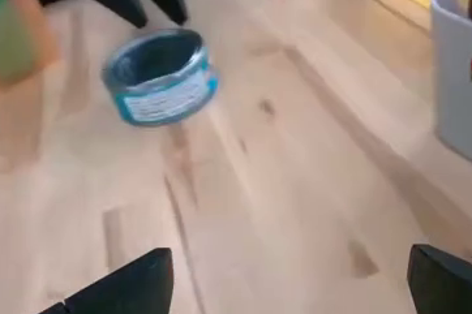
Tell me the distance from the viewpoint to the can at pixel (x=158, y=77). ~30.7 centimeters
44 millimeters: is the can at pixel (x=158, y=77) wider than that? Yes
